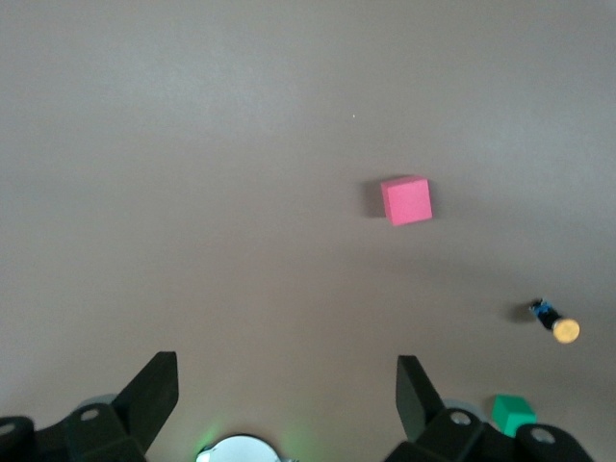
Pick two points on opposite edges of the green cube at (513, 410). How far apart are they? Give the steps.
Actual span ≈ 6.7 cm
Opposite edges: (496, 422), (526, 402)
Span in the image = √((526 - 496)² + (422 - 402)²) = 36 px
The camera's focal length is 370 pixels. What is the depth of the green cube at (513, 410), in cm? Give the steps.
Distance = focal length × actual span / span in the image = 370 × 6.7 / 36 = 68.9 cm
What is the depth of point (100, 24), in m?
0.556
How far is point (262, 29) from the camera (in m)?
0.552
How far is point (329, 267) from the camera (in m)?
0.643
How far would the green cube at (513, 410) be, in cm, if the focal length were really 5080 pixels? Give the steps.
Distance = focal length × actual span / span in the image = 5080 × 6.7 / 36 = 945.4 cm
